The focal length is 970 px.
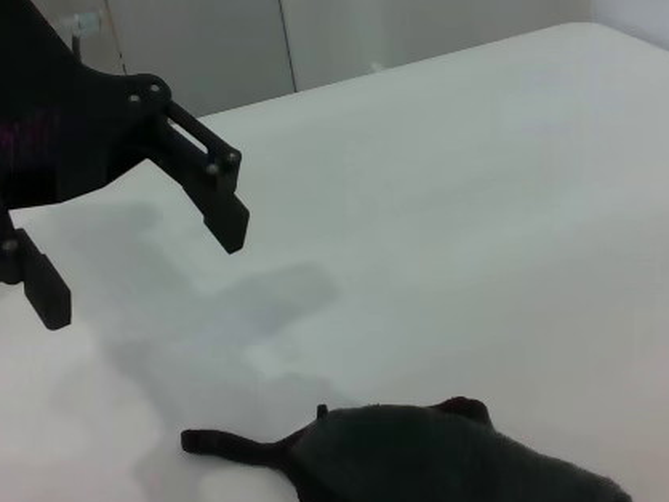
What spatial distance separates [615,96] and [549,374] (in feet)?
1.056

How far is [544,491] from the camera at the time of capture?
342 mm

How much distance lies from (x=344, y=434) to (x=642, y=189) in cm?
29.4

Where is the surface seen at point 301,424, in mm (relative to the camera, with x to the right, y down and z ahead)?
(-15, 78, 438)

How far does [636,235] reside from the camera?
0.539 metres

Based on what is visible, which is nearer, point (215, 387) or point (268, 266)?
point (215, 387)

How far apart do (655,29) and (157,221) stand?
16.96 inches

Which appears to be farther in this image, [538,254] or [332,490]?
[538,254]

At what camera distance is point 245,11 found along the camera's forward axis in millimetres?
2050

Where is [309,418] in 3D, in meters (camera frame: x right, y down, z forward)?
(-0.011, 0.076, 0.441)

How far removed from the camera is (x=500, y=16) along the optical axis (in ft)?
4.055

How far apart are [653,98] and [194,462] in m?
0.439

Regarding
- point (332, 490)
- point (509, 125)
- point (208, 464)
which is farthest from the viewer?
point (509, 125)

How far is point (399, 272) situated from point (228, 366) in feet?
0.371

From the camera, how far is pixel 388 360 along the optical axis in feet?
1.540

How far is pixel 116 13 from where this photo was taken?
1.944 meters

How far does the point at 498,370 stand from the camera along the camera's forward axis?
45.3cm

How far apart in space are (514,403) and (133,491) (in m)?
0.169

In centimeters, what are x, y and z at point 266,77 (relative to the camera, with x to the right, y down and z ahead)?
(-15.0, -38.4, 213.0)

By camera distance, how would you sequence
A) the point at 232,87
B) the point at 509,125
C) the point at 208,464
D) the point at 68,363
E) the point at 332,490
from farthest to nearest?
the point at 232,87
the point at 509,125
the point at 68,363
the point at 208,464
the point at 332,490

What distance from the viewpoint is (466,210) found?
0.586 metres

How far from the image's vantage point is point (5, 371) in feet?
1.646

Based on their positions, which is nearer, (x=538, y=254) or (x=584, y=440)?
(x=584, y=440)
